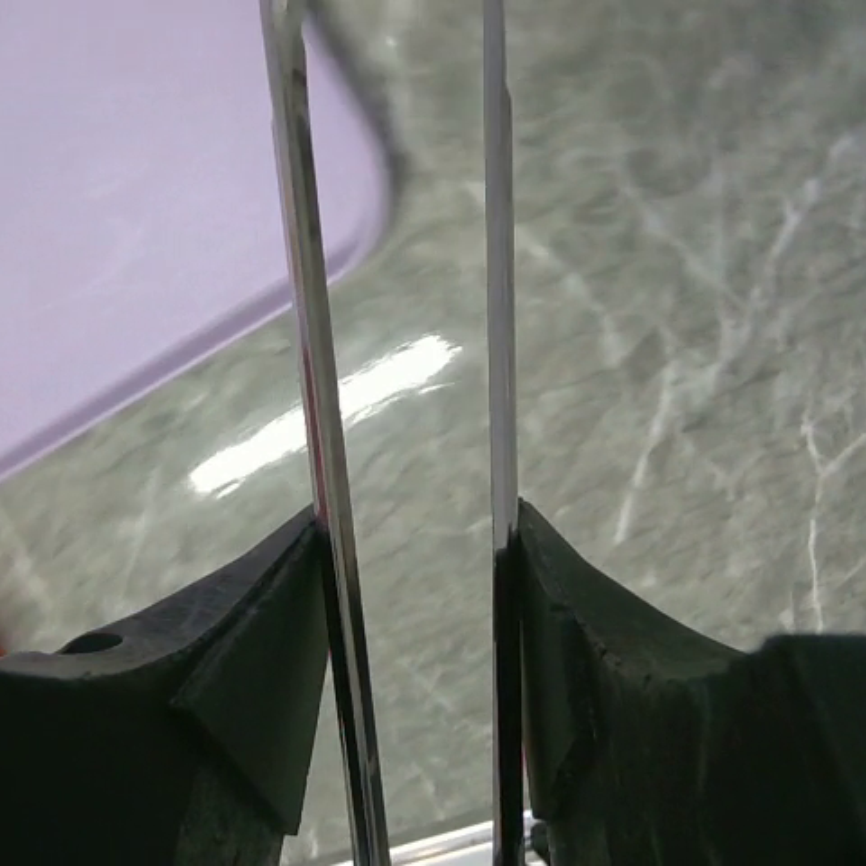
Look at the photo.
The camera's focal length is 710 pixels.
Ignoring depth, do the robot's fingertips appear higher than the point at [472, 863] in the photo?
Yes.

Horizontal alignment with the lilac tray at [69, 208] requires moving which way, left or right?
Should be left.

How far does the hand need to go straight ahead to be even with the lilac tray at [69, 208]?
13.0 centimetres in the pointing direction.

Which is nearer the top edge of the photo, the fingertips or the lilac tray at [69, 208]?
The lilac tray at [69, 208] is nearer the top of the photo than the fingertips.

